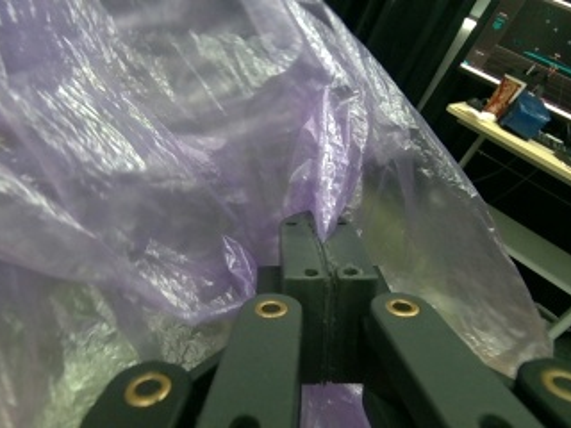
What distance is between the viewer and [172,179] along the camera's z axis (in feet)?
0.327

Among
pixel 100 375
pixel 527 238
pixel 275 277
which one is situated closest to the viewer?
pixel 275 277

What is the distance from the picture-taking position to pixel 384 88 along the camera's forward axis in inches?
3.82

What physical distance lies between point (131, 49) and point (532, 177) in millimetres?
2017

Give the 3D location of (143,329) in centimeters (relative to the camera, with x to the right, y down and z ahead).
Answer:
(-3.6, 2.9, 9.8)

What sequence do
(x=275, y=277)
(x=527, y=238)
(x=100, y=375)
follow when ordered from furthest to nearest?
1. (x=527, y=238)
2. (x=100, y=375)
3. (x=275, y=277)

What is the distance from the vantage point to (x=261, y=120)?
9.8cm

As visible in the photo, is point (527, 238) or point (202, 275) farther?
point (527, 238)

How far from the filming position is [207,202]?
0.100 m

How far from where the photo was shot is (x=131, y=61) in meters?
0.105

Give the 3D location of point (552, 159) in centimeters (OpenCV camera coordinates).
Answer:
(90.2, -18.4, 131.7)

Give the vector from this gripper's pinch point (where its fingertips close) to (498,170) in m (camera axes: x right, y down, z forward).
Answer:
(0.990, -0.211, 1.709)

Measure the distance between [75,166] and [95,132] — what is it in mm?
10

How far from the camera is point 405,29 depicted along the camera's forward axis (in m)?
1.672

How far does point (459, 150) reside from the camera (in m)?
1.865

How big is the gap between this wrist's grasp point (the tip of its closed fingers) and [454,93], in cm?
194.2

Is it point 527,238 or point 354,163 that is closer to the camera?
point 354,163

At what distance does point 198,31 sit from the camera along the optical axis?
0.109 meters

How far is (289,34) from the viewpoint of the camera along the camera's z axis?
0.099 m

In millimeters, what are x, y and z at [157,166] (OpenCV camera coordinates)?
(-33, -12, 100)

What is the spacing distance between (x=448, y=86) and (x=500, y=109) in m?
0.459

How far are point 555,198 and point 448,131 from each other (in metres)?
0.550

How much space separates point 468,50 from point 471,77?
115 mm

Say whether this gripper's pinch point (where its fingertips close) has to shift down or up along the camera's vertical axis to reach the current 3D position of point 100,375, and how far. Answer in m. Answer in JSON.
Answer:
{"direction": "down", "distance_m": 0.033}

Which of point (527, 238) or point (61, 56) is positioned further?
point (527, 238)

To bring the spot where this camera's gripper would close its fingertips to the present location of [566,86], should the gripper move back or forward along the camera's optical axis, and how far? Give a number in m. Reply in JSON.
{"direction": "forward", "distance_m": 1.410}

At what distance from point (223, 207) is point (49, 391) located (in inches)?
2.40
